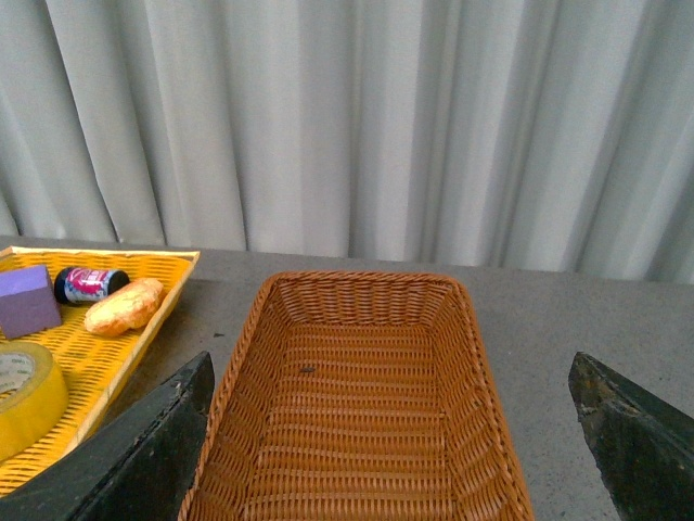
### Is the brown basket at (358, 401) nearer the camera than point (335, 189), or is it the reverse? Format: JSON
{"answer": "brown basket at (358, 401)"}

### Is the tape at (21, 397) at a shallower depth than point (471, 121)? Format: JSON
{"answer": true}

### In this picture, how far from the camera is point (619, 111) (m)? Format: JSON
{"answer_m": 0.566}

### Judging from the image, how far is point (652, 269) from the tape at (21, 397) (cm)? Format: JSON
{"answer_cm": 82.7}

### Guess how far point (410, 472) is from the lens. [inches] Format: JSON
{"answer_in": 14.3}

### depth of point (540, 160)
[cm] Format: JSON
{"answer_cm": 63.5}

